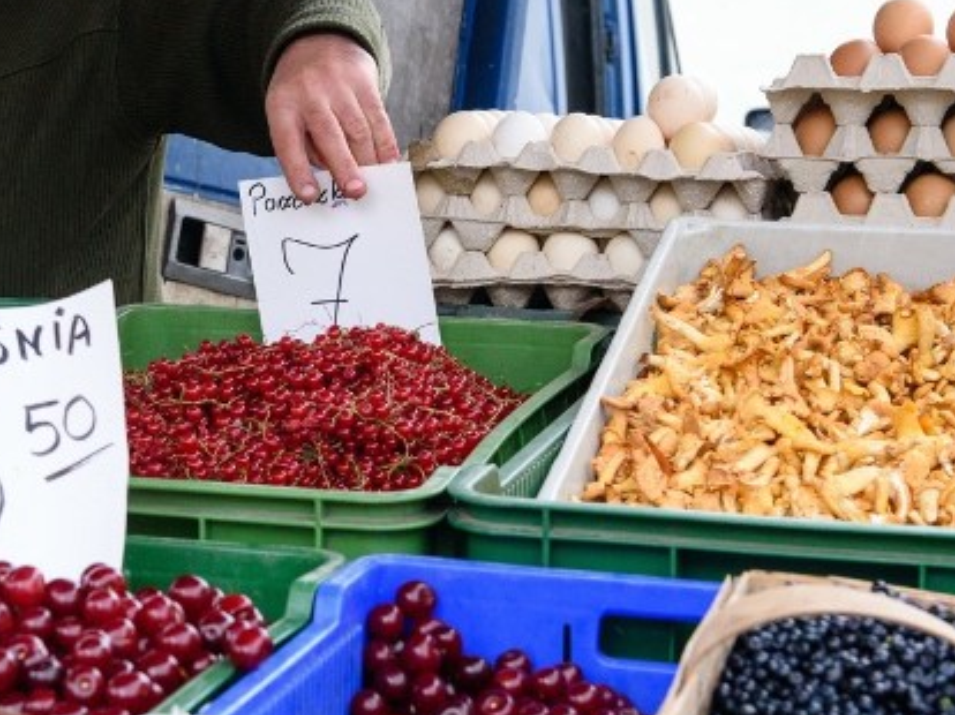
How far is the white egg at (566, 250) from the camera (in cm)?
350.4
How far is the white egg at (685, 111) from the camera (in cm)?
357.2
